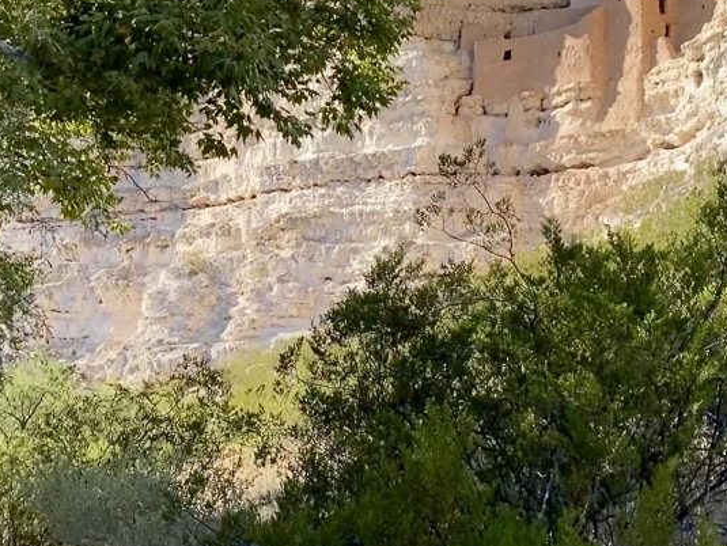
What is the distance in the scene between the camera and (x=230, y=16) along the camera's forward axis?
305 inches

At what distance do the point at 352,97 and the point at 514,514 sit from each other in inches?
224

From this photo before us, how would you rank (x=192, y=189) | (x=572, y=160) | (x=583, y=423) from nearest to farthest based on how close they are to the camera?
(x=583, y=423)
(x=572, y=160)
(x=192, y=189)

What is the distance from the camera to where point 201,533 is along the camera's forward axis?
617 cm

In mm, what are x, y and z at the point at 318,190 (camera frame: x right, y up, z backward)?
(-1016, 1842, -29495)

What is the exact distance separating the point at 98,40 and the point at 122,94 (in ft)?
1.28

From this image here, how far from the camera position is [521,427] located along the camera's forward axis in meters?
4.13

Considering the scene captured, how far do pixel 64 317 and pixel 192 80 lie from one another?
26203mm

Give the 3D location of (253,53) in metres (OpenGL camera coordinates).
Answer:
(-0.65, 1.29, -7.66)

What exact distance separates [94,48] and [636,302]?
427 cm

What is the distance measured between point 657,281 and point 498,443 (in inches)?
36.2

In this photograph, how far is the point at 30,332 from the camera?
754 cm

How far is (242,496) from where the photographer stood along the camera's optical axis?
743 centimetres

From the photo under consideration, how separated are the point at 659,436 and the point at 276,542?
134 cm

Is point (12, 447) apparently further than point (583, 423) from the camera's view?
Yes

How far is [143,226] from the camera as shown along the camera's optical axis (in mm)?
32646

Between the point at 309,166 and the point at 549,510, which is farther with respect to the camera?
the point at 309,166

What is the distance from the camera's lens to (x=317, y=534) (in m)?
3.56

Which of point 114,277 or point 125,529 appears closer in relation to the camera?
point 125,529

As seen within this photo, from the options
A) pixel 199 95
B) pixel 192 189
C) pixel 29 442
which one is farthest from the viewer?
pixel 192 189

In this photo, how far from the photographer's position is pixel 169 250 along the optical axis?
105 ft

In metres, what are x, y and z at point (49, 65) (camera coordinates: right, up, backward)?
(-1.89, 1.25, -7.77)

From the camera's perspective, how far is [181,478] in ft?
24.8
